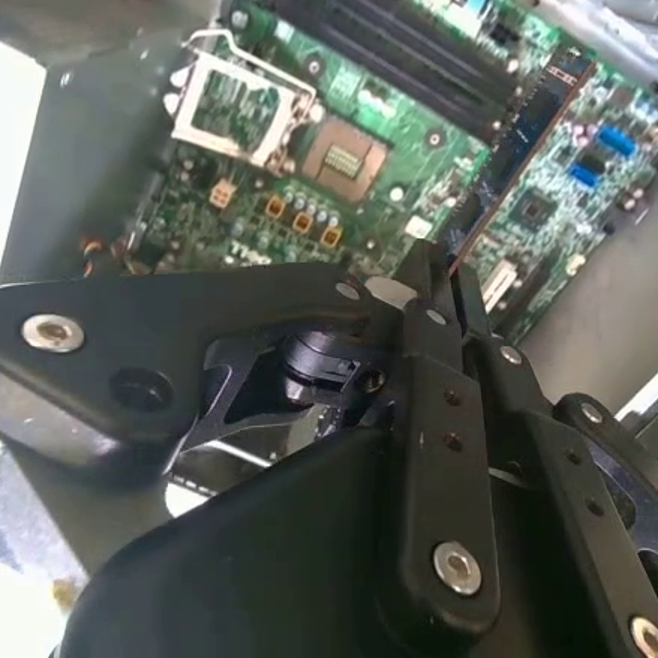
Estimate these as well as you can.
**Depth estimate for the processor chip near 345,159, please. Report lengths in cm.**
34.1

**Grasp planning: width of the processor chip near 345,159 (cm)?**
4.0

